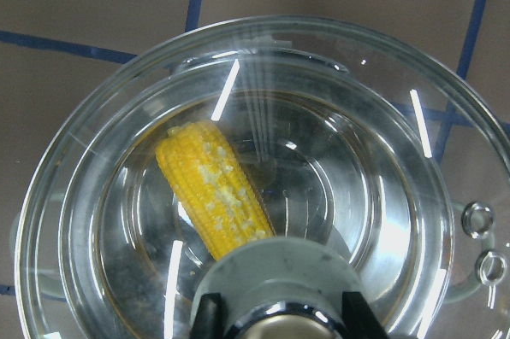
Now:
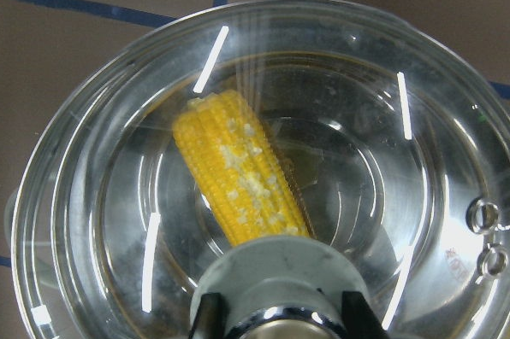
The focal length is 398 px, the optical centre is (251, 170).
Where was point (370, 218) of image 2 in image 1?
[324, 221]
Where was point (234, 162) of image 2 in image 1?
[211, 179]
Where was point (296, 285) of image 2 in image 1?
moved
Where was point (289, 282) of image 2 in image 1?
moved
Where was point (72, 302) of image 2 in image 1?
[74, 305]
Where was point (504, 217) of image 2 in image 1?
[423, 211]
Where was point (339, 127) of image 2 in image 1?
[294, 147]
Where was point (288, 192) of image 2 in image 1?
[256, 202]
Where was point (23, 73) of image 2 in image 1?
[7, 107]
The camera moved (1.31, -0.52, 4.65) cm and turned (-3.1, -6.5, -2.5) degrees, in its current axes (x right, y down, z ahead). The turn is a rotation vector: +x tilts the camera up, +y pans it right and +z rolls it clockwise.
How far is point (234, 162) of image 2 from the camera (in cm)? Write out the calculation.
In image 1: (211, 179)
Lens distortion: small
With the camera's turn undone = (211, 179) rotated by (3.1, 6.5, 2.5) degrees = (256, 157)
Parallax in x = 256 - 234 = 22 px
Pixels from centre = 256 - 251 = 5 px
Depth = (focal length * move right - pixels from centre * move ahead) / parallax = (398 * 1.31 - 5 * 4.65) / 22 = (521.38 - 23.25) / 22 = 498.13 / 22 = 22.6 cm
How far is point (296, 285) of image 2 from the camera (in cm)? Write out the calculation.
In image 1: it moved, so can't triangulate
Depth by eye ≈ 14.1 cm
